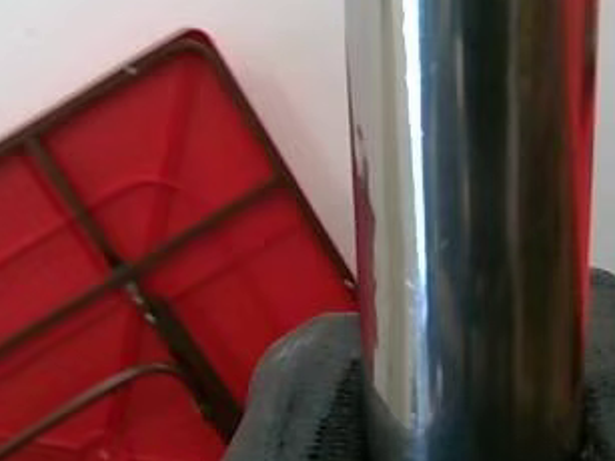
- What is the distance between the surface at 157,213 and the surface at 329,409, measured point to point? Write numbers in words.
- one hundred seven centimetres
- What's the z-distance of the surface at 351,427 from the camera? Write numbers in words.
- seven centimetres
- How much farther than the surface at 533,437 is the surface at 157,213 from the camera? Write numbers in words.
- one hundred six centimetres
- The surface at 179,337 vs the surface at 583,409, which is nearer the lens?
- the surface at 583,409
- So is the surface at 329,409 further from the camera than 10 centimetres, would you say? Yes or no?
- no
